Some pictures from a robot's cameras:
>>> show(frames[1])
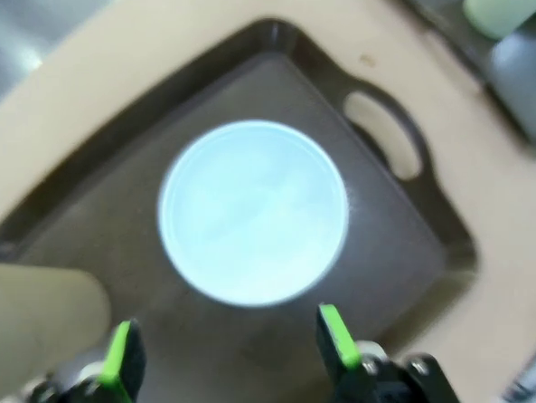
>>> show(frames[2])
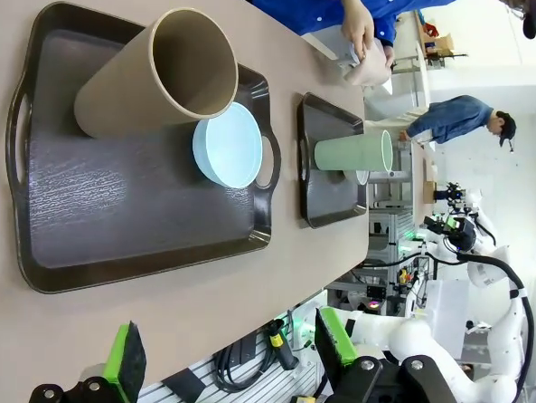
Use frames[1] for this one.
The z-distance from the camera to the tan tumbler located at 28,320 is 13 centimeters.
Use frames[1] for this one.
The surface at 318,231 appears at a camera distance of 20 centimeters.
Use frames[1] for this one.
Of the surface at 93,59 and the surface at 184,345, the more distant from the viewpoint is the surface at 93,59.
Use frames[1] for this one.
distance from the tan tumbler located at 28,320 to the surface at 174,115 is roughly 19 centimeters
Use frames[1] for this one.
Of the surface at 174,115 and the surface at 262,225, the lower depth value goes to the surface at 262,225.
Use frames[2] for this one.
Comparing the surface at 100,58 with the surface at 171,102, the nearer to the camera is the surface at 171,102.
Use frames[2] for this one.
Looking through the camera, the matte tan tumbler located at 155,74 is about 19 centimeters away.
